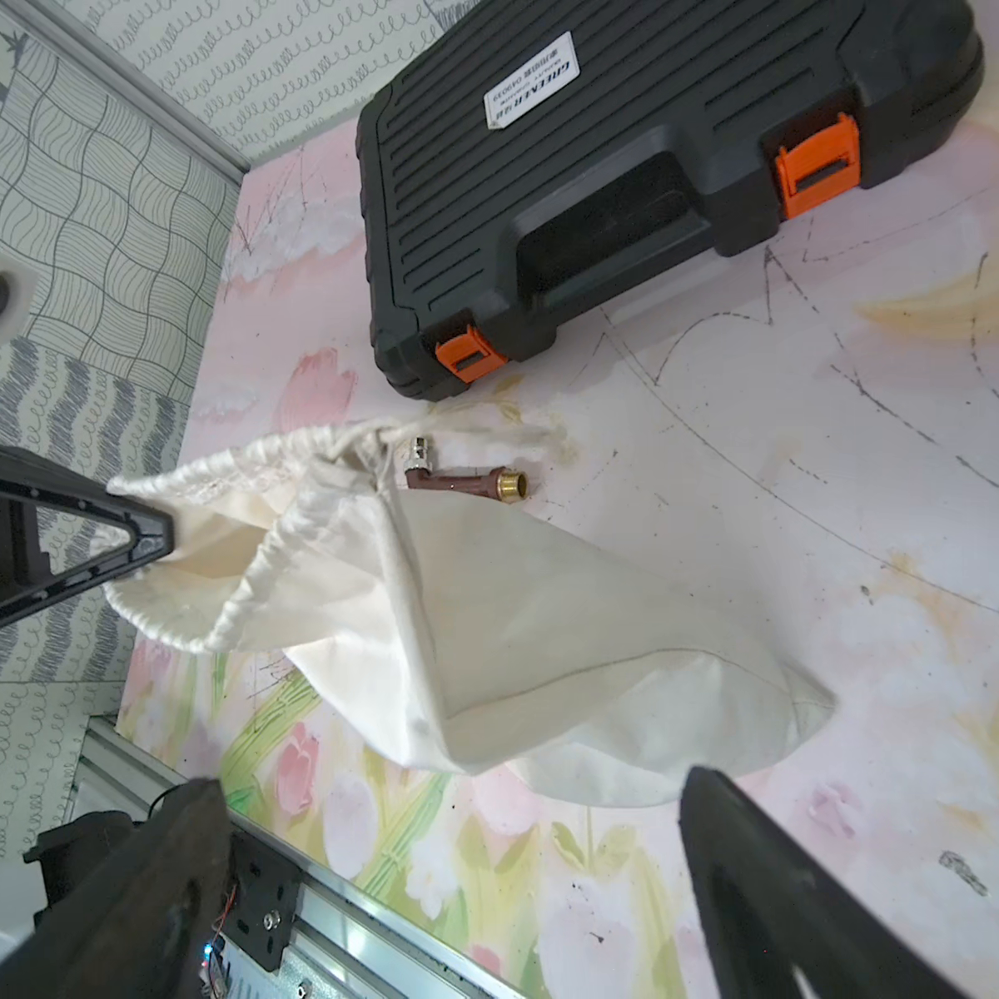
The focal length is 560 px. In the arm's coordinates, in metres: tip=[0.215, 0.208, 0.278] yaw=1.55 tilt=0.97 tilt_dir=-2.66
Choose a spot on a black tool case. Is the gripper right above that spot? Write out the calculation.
Black tool case: at (731, 109)
Spot straight below the gripper: (692, 747)
Error right in the picture ≈ 0.058 m
Error up in the picture ≈ 0.298 m
Picture right, in the arm's axes = (cos(yaw), sin(yaw)) = (cos(1.55), sin(1.55)) = (0.021, 1.000)
Picture up, in the arm's axes = (-sin(yaw), cos(yaw)) = (-1.000, 0.021)
Move = error right × picture right + error up × picture up = 0.058 × (0.021, 1.000) + 0.298 × (-1.000, 0.021) = (-0.297, 0.064) m
Goal = tip + move = (0.215, 0.208) + (-0.297, 0.064) = (-0.082, 0.272) m
Distance to move = √((-0.297)² + 0.064²) = 0.304 m
Lined up (within 0.02 m)? 0.304 ≥ 0.02, so no
